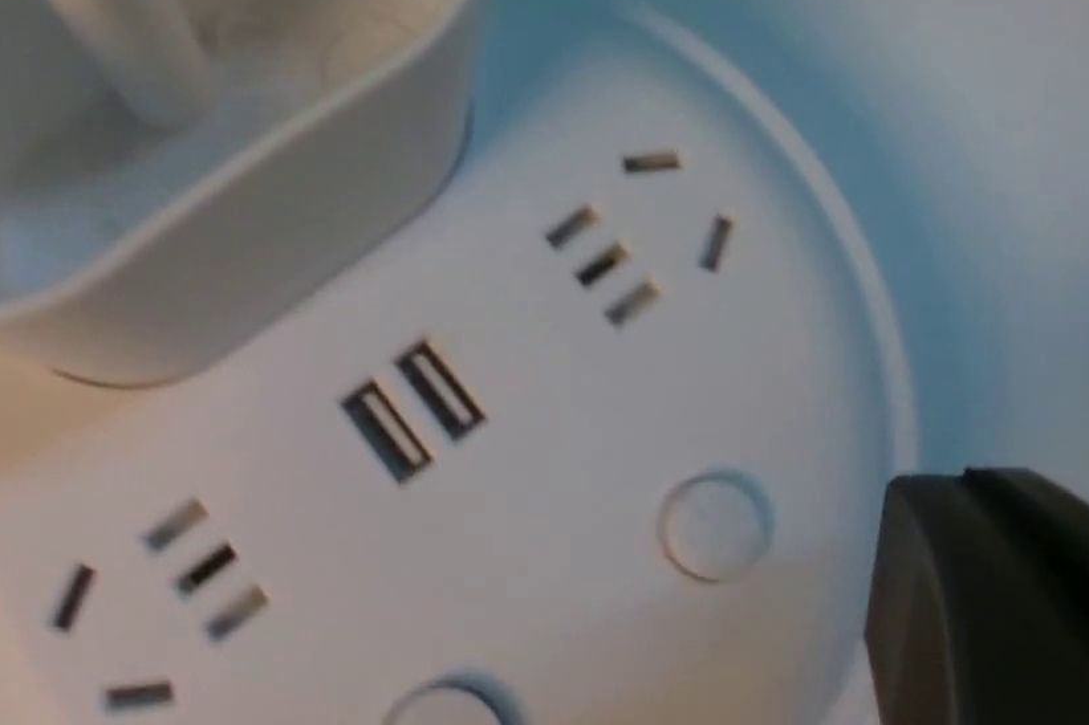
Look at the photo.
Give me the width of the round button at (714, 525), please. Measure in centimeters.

1.3 centimeters

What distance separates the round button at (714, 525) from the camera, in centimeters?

13.9 centimeters

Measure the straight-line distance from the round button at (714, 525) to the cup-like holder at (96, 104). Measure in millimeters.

90 millimeters

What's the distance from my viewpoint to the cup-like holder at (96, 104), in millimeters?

146 millimeters

